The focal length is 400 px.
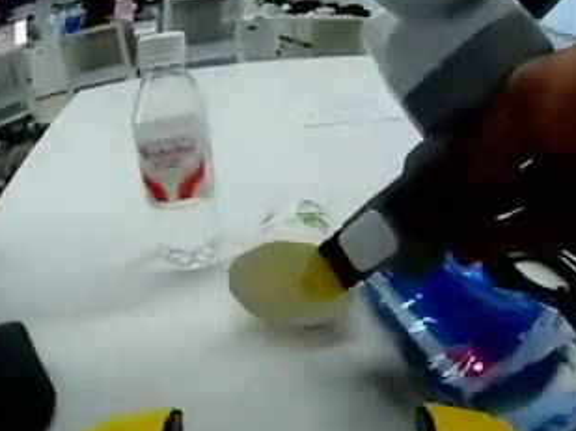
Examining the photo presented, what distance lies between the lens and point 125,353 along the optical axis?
0.230 metres

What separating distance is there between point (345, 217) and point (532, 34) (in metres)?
0.267

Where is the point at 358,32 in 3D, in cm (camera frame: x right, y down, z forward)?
(61.8, -163.9, 322.4)

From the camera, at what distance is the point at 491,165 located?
126mm

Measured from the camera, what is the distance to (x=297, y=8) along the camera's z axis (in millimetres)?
3371

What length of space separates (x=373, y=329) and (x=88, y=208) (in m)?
0.323

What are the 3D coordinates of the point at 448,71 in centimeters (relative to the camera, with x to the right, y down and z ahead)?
(5.6, -5.2, 12.6)

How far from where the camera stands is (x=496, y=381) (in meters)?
0.178

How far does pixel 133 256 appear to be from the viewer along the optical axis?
318 mm

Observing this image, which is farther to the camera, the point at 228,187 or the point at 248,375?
the point at 228,187

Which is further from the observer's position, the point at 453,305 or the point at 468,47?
the point at 453,305

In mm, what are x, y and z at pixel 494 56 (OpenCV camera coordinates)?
(70, -55, 114)

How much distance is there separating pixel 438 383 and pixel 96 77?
256.0 cm

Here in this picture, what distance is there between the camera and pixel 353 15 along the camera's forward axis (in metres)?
3.198

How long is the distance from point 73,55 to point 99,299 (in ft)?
8.020

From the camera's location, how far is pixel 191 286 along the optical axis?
0.286 meters

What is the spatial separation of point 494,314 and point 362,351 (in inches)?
3.31

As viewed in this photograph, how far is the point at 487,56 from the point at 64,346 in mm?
290

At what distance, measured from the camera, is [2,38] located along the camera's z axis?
243.4 cm

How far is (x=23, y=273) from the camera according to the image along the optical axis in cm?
30.0

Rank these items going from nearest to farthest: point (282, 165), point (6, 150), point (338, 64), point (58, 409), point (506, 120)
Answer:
point (506, 120) → point (58, 409) → point (282, 165) → point (338, 64) → point (6, 150)

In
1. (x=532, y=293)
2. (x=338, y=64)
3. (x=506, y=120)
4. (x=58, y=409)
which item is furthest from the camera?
(x=338, y=64)

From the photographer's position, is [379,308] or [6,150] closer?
[379,308]
